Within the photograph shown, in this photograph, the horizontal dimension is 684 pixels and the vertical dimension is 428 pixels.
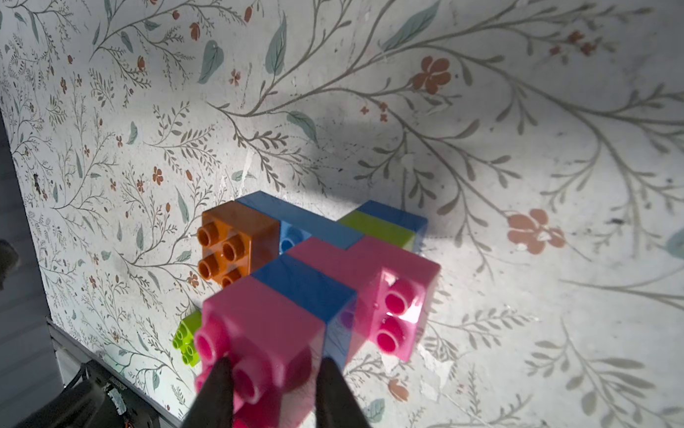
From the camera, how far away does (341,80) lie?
17.7 cm

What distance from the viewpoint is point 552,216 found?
15.4 centimetres

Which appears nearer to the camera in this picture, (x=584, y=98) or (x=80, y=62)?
(x=584, y=98)

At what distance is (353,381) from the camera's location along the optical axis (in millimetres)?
228

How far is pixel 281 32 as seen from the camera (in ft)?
0.606

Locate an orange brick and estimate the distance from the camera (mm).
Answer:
(235, 244), 135 mm

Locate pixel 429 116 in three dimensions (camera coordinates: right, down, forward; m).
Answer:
(0.039, -0.043, 0.163)

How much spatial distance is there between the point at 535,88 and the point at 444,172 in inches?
1.80

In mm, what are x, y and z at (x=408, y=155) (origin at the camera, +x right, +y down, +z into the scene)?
(31, -28, 172)

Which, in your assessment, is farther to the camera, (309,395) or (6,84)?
(6,84)

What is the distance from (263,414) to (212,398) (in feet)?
0.065

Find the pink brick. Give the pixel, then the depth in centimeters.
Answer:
(256,332), 8.9 centimeters

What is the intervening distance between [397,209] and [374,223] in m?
0.024

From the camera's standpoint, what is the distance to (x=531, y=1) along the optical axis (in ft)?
0.445

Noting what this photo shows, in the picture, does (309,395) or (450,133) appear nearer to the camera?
(309,395)

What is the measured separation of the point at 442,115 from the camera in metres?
0.160

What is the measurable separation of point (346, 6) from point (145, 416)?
0.487 m

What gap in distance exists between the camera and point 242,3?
0.191 metres

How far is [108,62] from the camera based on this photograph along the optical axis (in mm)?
273
